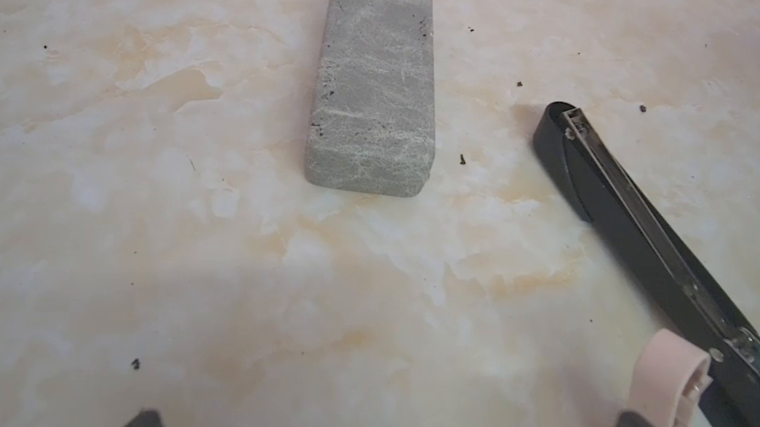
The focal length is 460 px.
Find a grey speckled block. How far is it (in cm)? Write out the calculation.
Pixel: (371, 120)
Opposite edges: (319, 67), (433, 83)
Size in the image = √((433 - 319)² + (83 - 67)²) = 115 px
Physical size ≈ 6.4 cm
Depth = focal length · physical size / size in the image = 460 · 6.4 / 115 = 25.6 cm
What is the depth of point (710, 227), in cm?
27.9
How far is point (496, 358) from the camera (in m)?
0.22
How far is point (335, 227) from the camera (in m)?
0.24
